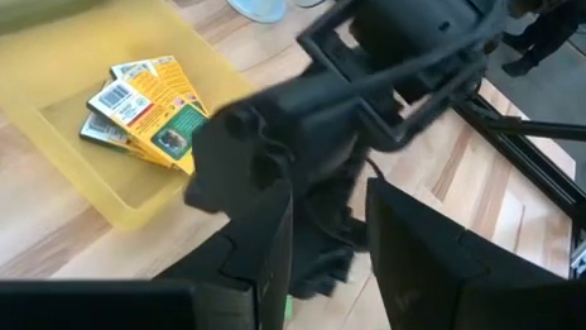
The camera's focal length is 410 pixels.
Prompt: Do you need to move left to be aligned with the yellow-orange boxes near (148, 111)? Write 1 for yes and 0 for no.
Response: 1

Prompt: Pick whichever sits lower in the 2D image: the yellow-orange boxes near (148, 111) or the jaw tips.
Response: the jaw tips

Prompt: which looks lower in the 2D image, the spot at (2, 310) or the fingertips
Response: the spot at (2, 310)

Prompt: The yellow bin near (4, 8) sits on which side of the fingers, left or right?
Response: left

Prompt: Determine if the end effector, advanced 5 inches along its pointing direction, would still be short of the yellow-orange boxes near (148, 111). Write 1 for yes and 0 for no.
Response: 1

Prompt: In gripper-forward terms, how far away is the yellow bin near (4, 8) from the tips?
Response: 12 inches

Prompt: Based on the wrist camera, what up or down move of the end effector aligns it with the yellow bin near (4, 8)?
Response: 1 inch up

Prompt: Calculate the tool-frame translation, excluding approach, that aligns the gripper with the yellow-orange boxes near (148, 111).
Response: 6 inches to the left / 3 inches down

